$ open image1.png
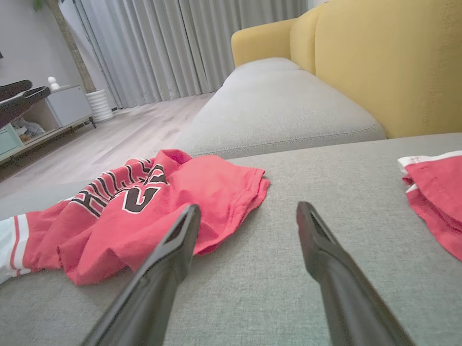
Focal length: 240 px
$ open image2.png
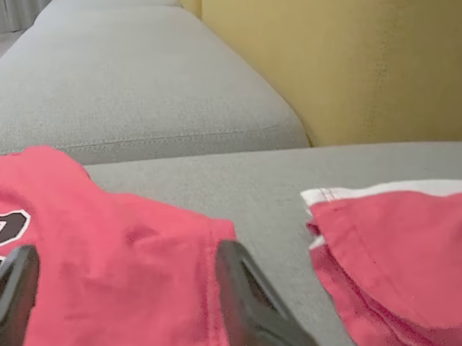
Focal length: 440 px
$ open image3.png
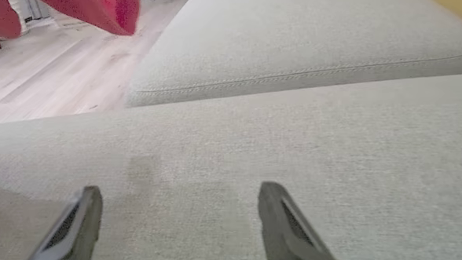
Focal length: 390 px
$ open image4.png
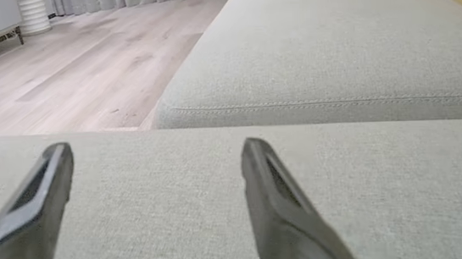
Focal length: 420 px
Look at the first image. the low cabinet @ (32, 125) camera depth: 232.1cm
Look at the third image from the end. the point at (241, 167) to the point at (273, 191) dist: 5.4cm
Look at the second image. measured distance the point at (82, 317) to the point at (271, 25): 73.2cm
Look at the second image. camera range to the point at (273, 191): 36.0cm
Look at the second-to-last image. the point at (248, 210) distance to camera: 23.6cm
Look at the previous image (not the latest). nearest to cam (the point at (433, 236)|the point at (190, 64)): the point at (433, 236)
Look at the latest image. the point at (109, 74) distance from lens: 193.0cm
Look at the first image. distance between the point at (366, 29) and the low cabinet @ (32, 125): 278.2cm
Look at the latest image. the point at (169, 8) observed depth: 327.2cm
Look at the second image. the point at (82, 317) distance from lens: 20.3cm
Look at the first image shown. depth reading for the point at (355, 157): 32.6cm
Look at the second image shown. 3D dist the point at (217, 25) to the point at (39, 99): 75.9cm
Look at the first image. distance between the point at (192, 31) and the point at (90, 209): 356.7cm
